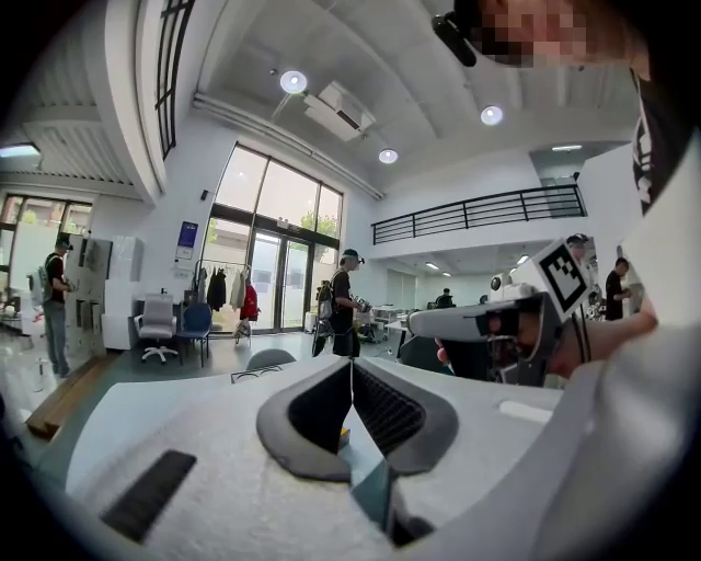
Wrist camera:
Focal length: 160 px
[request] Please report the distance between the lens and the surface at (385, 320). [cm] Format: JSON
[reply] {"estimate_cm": 504.5}
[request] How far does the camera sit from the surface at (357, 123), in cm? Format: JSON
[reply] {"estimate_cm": 292.9}
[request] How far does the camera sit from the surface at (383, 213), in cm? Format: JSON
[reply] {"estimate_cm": 581.1}
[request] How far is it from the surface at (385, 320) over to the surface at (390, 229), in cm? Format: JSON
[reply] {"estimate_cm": 307.2}
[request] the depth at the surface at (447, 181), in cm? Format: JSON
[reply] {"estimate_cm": 426.3}
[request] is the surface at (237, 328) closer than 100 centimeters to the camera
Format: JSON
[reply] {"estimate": false}
